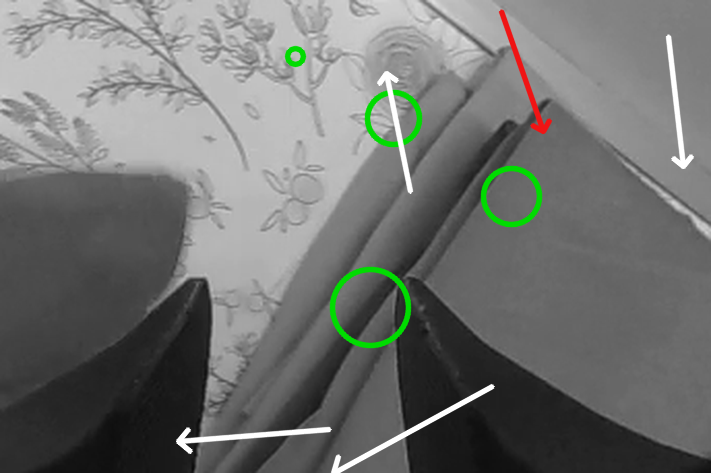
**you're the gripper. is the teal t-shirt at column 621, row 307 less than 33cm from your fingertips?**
yes

